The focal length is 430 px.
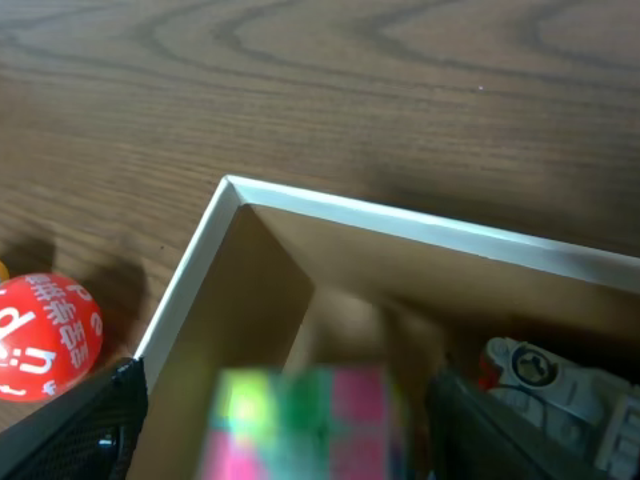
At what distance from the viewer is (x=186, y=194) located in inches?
10.42

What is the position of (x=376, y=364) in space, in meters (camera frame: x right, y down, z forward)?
(0.024, 0.055, 0.193)

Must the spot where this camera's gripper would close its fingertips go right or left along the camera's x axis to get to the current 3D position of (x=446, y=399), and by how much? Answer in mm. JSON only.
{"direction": "right", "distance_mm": 33}

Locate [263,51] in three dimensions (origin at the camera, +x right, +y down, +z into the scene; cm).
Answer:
(-4.0, -13.2, 29.8)

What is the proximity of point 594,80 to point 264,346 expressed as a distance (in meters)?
0.205

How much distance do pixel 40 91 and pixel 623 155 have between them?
0.419m

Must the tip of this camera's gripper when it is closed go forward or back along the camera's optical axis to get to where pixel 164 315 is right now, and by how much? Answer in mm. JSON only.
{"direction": "forward", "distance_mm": 21}

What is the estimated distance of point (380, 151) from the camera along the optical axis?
24.0cm

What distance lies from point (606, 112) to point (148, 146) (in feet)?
0.871

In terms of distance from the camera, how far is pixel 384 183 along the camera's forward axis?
23.2 cm

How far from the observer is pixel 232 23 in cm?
32.0

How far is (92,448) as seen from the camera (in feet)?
0.234

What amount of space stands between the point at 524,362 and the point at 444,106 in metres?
0.157

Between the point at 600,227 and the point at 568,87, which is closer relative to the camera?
the point at 600,227

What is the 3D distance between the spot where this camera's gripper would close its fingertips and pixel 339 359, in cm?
10.7

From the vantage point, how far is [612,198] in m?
0.200

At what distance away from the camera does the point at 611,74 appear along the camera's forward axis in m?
0.224

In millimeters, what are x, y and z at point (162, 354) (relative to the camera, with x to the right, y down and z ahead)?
(-44, 32, 117)

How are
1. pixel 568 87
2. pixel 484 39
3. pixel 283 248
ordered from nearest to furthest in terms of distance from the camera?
pixel 283 248 → pixel 568 87 → pixel 484 39

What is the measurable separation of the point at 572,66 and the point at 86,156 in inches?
12.26

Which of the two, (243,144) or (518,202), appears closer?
(518,202)

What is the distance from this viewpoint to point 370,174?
236 mm

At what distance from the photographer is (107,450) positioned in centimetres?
7.7

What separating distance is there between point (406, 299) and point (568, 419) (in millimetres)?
66

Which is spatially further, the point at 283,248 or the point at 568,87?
the point at 568,87

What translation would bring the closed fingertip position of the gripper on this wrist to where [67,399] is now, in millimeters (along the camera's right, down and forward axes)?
(-36, -6, -22)

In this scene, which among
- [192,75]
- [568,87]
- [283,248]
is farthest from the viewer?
[192,75]
